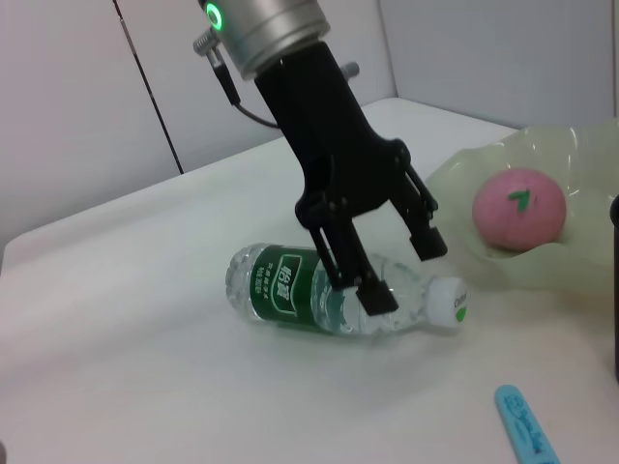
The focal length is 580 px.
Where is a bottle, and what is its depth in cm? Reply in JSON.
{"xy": [276, 284], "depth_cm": 41.4}
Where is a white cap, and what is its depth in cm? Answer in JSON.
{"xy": [446, 292], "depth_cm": 36.8}
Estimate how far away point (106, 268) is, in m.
0.622
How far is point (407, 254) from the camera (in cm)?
50.1
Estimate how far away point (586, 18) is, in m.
0.532
